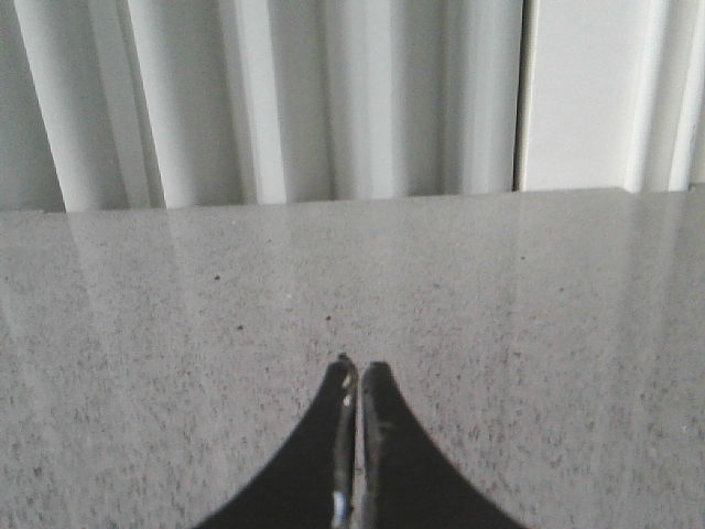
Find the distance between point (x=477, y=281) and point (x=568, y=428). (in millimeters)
168mm.

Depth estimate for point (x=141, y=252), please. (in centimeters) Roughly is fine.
51cm.

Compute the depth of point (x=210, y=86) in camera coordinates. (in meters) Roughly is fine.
0.64m.

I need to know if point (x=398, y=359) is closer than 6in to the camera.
Nope.

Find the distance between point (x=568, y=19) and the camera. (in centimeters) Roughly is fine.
57cm.

